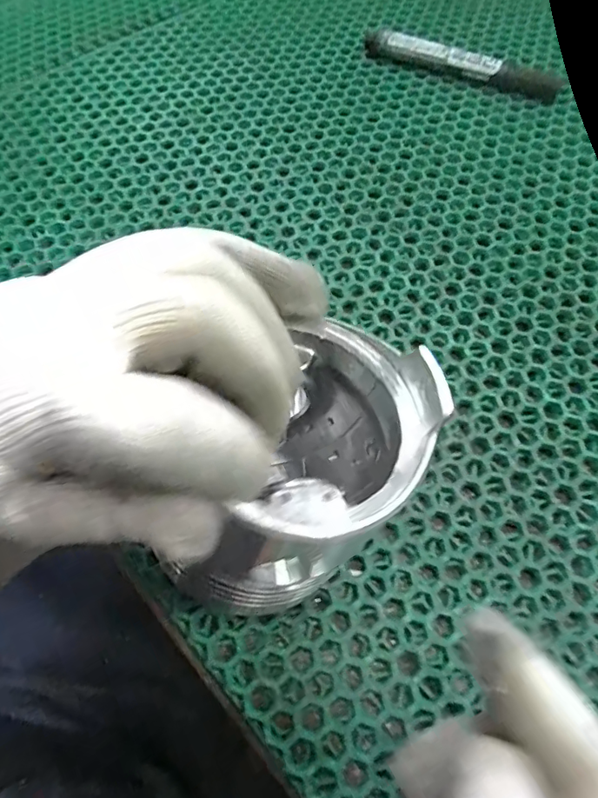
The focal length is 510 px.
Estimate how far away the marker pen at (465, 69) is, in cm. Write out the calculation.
Edge pixels: (364, 38), (560, 91)
Real span across the view ≈ 14.8 cm
Apparent span = √((560 - 364)² + (91 - 38)²) = 203 px
Depth = focal length · real span / apparent span = 510 · 14.8 / 203 = 37.2 cm
